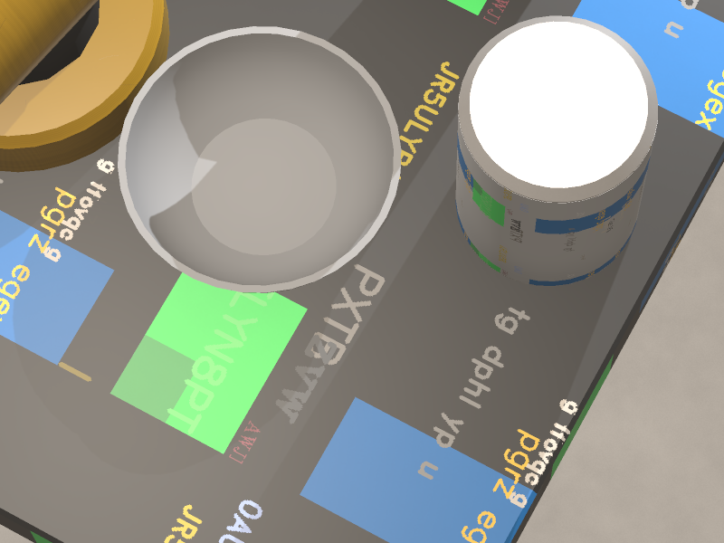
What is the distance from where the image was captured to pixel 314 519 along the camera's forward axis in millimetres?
1145

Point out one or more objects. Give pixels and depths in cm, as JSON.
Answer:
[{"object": "can", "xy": [553, 149], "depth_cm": 107.3}]

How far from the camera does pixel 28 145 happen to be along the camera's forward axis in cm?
116.2

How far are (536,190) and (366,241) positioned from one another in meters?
0.095

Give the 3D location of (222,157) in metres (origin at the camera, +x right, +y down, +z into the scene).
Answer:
(-0.057, -0.047, 1.188)

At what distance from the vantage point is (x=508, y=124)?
1077 mm

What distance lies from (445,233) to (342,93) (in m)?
0.070

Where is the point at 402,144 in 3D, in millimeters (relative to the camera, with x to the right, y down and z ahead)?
(16, -52, 1192)

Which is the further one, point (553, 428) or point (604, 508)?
point (604, 508)

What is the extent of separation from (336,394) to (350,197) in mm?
80

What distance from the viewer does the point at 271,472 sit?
115.1 centimetres

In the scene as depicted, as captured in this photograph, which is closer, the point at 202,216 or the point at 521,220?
the point at 521,220

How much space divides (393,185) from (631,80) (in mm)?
115

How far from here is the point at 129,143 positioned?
115.7 centimetres

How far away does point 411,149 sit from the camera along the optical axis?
119.2cm

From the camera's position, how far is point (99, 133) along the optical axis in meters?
1.176

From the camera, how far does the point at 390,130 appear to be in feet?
3.787
